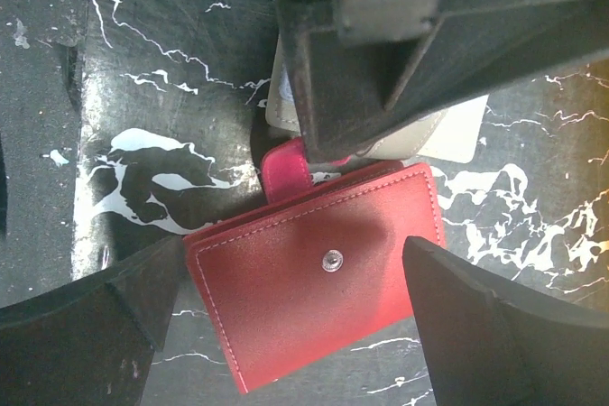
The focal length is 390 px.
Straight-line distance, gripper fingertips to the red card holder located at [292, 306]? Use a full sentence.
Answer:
From the end effector fingertips to the red card holder it is 2.5 cm.
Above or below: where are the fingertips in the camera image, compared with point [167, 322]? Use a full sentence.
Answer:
In the camera image, the fingertips are above point [167, 322].
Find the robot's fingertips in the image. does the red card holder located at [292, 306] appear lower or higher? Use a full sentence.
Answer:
The red card holder located at [292, 306] is lower in the image.
